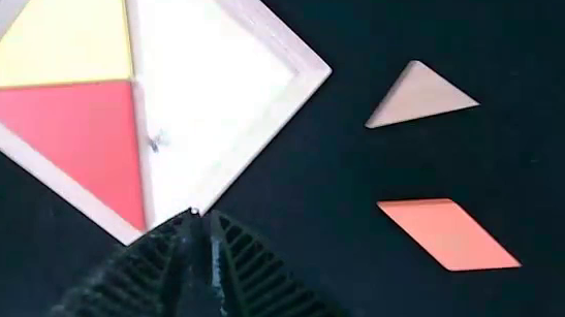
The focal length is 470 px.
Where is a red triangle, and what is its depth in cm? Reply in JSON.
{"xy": [77, 137], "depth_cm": 21.5}
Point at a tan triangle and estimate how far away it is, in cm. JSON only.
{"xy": [418, 94], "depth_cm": 21.3}
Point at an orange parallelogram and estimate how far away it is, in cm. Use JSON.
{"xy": [446, 233], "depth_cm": 22.8}
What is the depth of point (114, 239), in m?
0.228
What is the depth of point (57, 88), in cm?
21.0
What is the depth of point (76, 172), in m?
0.219
